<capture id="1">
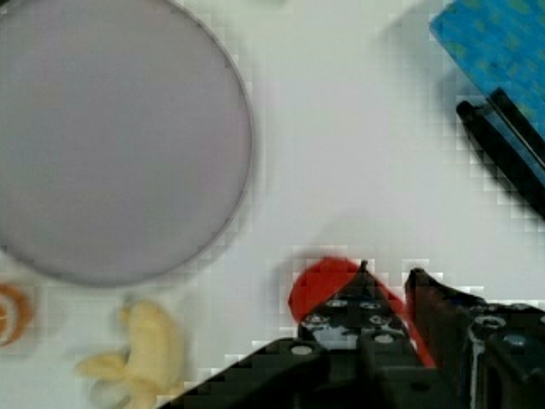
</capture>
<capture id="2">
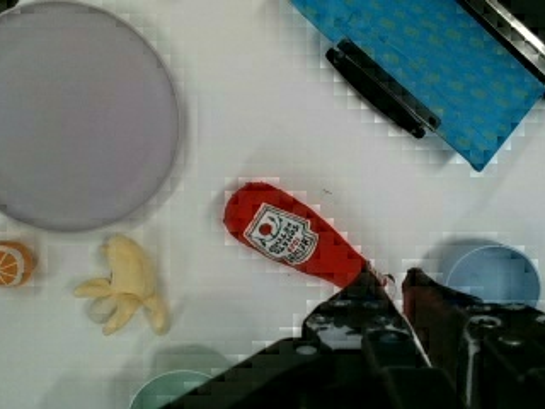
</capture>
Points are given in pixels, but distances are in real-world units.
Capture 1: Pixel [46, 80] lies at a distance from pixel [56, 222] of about 10.7 cm.
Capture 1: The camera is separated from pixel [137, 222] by 40.9 cm.
